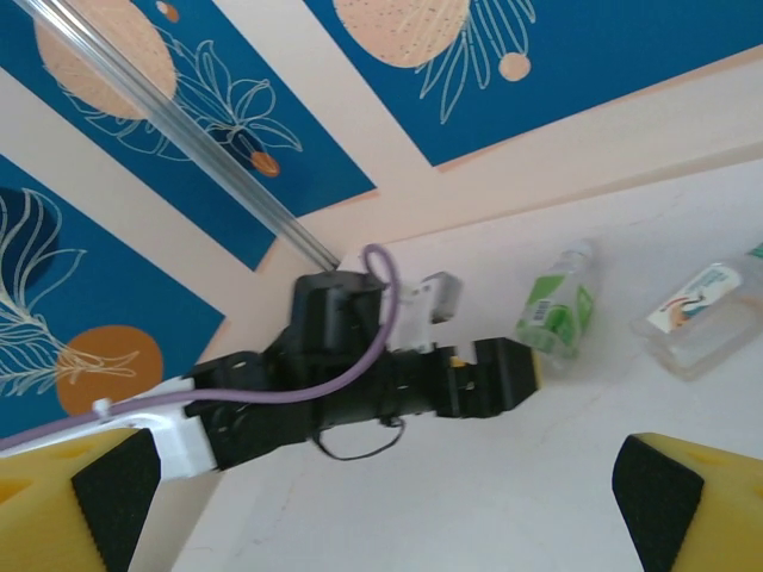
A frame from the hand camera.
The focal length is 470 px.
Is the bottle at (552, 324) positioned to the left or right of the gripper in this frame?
right

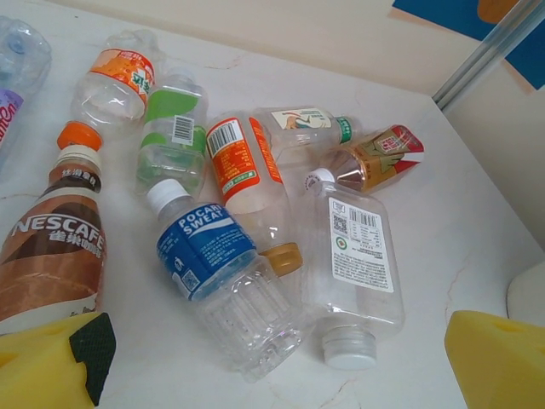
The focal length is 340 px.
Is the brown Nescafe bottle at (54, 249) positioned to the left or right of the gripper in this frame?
left

